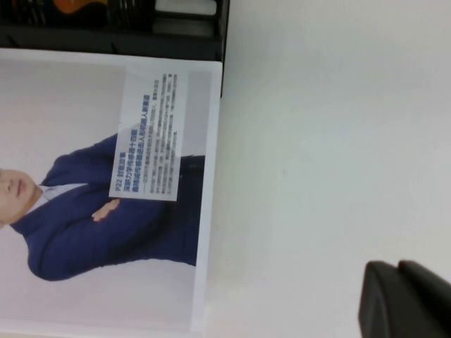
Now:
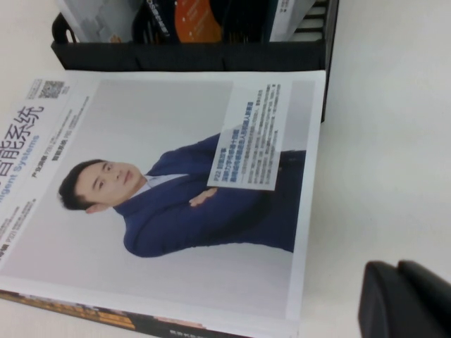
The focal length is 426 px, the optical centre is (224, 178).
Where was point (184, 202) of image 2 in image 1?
[87, 216]
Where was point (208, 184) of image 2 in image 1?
[110, 194]
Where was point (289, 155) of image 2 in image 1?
[189, 161]
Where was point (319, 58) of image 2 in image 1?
[215, 50]
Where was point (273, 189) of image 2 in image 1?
[175, 199]
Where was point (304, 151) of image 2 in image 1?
[203, 156]
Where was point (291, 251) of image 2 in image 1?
[194, 264]
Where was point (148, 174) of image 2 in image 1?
[43, 184]
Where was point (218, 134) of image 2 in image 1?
[116, 135]
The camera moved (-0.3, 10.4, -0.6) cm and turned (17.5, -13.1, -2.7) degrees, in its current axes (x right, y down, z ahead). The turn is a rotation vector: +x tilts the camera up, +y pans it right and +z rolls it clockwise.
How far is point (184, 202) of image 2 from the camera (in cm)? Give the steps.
Same point in image 1: (87, 216)
Lens distortion: small
Corrected for the turn = (87, 216) rotated by (-17.5, 13.1, 2.7) degrees = (179, 346)
Shift in y = 346 − 202 = 144 px
Pixels from centre = 346 − 178 = 168 px
Depth = (focal length × move down − pixels from centre × move ahead) ÷ shift = (426 × 10.4 − 168 × (-0.6)) ÷ 144 = (4430.4 − (-100.8)) ÷ 144 = 4531.2 ÷ 144 = 31.5 cm
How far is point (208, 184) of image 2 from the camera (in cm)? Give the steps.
Same point in image 1: (110, 194)
Lens distortion: small
Corrected for the turn = (110, 194) rotated by (-17.5, 13.1, 2.7) degrees = (203, 324)
Shift in y = 324 − 184 = 140 px
Pixels from centre = 324 − 178 = 146 px
Depth = (focal length × move down − pixels from centre × move ahead) ÷ shift = (426 × 10.4 − 146 × (-0.6)) ÷ 140 = (4430.4 − (-87.6)) ÷ 140 = 4518 ÷ 140 = 32.3 cm
